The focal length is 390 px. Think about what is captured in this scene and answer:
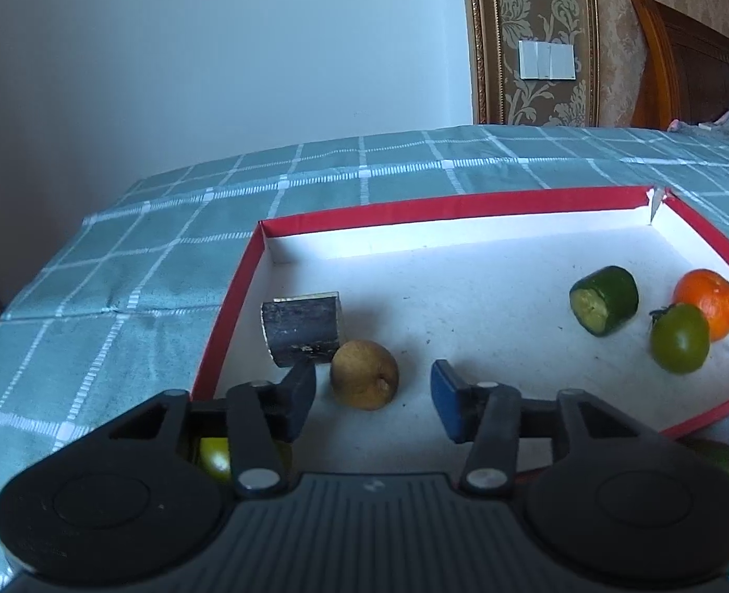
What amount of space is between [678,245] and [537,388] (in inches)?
7.58

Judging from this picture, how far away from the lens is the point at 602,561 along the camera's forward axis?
0.122ft

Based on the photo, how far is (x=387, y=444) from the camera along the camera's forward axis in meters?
0.152

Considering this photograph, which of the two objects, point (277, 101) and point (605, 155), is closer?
point (605, 155)

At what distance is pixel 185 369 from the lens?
0.202 meters

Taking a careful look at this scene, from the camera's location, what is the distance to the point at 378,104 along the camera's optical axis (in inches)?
28.98

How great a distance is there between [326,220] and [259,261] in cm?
5.2

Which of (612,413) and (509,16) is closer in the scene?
(612,413)

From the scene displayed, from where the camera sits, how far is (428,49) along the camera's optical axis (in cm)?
69.1

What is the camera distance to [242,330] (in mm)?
196

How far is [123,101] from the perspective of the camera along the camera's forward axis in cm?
57.8

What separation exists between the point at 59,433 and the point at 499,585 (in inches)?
9.19

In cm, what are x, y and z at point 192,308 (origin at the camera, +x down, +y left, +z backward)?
(1.0, 11.8, -24.9)

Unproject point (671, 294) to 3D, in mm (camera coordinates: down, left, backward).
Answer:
(2, -198, -194)

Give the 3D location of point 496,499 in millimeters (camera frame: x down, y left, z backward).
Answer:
(35, -22, -58)

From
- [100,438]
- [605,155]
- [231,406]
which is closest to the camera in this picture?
[100,438]

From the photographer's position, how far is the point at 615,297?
0.166 meters

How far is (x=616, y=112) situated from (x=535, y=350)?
1.112m

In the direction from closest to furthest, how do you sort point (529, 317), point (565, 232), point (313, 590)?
1. point (313, 590)
2. point (529, 317)
3. point (565, 232)

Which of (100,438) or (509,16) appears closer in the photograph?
(100,438)

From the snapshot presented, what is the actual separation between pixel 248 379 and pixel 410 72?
29.41 inches

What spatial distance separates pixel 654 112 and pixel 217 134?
3.814 feet

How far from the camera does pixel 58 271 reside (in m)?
0.325
